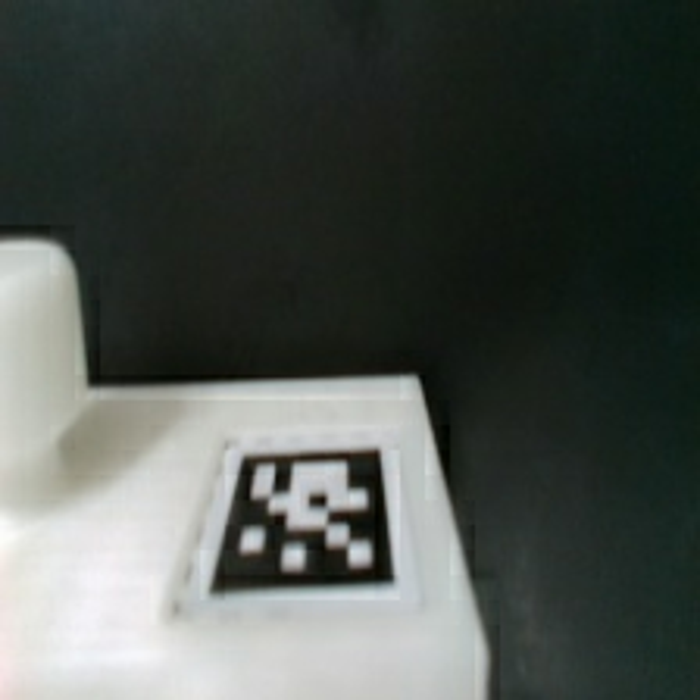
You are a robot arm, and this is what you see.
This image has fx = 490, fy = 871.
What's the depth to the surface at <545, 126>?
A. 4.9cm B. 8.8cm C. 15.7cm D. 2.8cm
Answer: B
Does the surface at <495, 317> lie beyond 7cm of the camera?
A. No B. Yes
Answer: B
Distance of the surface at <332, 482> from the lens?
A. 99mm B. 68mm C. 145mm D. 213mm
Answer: B
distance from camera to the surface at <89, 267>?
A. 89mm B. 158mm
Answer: A
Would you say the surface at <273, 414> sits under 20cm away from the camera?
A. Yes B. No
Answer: A
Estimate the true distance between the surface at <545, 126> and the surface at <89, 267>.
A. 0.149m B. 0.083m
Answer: B
